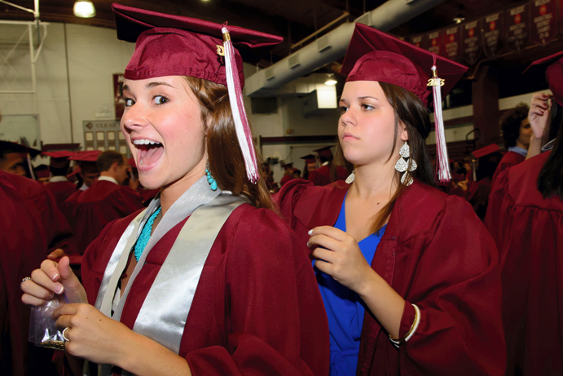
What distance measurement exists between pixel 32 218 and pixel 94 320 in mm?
2046

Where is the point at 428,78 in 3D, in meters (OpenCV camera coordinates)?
(0.65, -0.48, 1.70)

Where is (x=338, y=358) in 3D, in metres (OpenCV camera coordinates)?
(0.22, 0.65, 1.45)

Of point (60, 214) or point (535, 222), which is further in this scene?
point (60, 214)

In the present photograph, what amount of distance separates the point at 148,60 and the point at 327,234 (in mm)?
708

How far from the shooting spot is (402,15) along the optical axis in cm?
617

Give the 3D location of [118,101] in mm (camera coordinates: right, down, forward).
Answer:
(-4894, -2595, 11453)

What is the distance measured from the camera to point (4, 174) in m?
2.48

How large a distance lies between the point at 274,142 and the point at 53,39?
24.7 ft

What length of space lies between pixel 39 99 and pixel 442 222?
40.7 ft

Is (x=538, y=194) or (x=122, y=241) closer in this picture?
(x=122, y=241)

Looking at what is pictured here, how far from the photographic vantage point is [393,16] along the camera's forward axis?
6.29 metres

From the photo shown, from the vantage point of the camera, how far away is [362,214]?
163 cm

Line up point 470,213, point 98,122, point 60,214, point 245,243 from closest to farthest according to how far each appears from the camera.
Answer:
1. point 245,243
2. point 470,213
3. point 60,214
4. point 98,122

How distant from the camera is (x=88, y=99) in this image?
11.4 metres

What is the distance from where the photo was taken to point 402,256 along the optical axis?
1382 mm

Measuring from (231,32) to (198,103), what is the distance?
0.22m

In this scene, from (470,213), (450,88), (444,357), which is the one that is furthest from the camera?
(450,88)

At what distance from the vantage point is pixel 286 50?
12.3m

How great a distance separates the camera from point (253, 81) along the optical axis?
1186 cm

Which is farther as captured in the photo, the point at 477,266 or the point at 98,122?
the point at 98,122

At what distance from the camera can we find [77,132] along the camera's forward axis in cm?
1134

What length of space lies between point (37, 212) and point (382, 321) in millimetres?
2322
